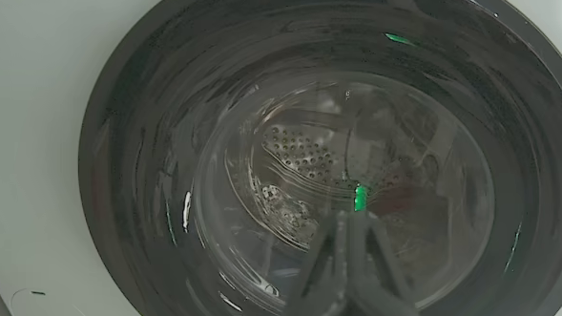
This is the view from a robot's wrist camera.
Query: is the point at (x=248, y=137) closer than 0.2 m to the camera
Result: No.
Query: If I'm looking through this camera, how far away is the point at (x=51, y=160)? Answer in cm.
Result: Close to 54.3 cm.
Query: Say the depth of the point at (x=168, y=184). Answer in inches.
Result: About 19.6 in.
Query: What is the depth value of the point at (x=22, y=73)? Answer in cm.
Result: About 50.0 cm from the camera.
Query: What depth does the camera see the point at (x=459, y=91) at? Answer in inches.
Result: 15.6 in or so.
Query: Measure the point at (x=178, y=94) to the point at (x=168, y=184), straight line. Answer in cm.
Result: Best guess: 10.1 cm.
